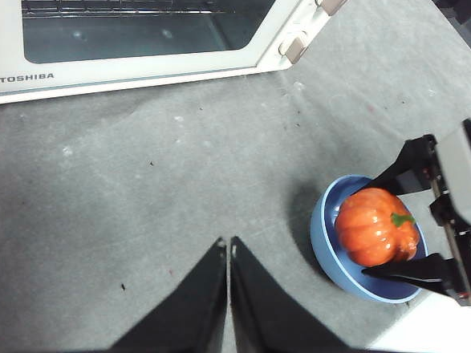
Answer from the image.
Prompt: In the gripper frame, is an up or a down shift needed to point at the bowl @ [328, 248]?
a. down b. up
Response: a

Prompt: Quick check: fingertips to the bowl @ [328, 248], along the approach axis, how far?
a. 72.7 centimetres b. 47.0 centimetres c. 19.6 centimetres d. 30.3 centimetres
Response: c

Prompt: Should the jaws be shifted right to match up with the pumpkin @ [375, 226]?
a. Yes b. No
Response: a

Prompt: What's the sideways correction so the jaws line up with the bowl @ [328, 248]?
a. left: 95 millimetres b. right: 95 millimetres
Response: b

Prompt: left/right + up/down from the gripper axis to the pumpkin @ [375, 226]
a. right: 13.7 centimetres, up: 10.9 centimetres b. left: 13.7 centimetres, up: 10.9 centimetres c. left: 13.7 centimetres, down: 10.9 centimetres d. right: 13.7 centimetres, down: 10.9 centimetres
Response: d

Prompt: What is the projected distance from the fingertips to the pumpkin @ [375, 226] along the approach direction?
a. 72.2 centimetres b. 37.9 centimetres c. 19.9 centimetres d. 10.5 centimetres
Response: c

